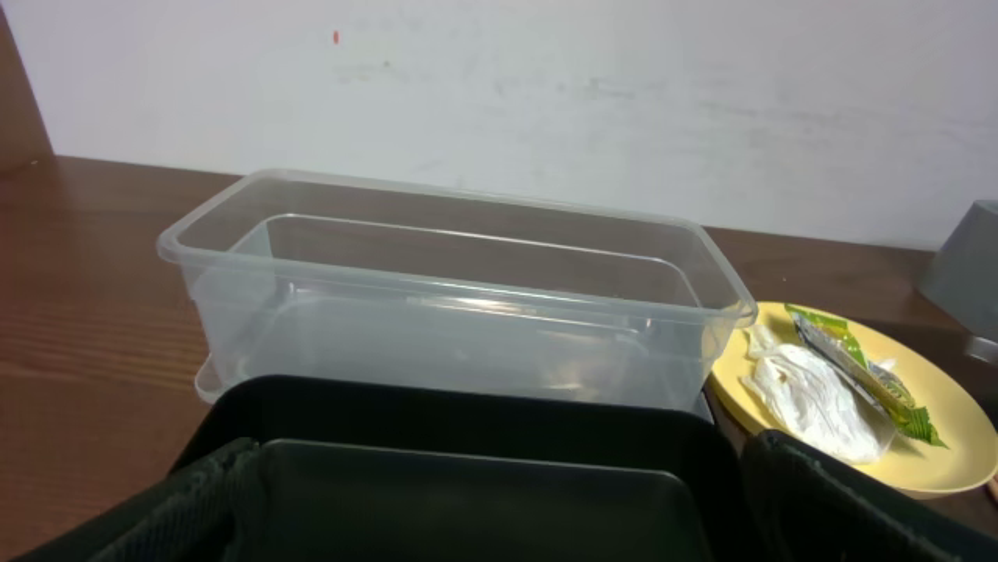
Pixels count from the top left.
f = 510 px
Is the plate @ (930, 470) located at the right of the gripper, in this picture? Yes.
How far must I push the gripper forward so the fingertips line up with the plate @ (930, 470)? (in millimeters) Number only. 159
